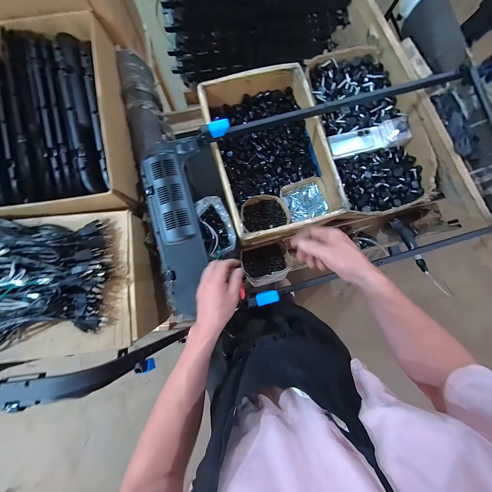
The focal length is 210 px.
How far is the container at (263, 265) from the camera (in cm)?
75.5
